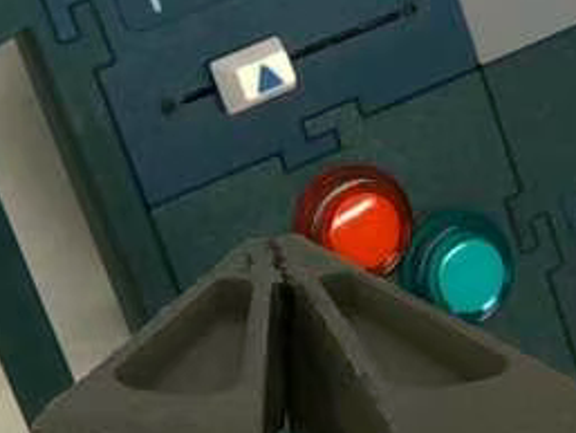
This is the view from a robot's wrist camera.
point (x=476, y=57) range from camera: 27.1 cm
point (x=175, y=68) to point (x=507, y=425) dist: 17.6 cm
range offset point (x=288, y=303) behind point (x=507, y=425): 3.9 cm
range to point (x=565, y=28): 28.0 cm
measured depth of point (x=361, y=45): 25.9 cm
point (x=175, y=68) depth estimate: 24.4 cm
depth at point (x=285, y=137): 25.6 cm
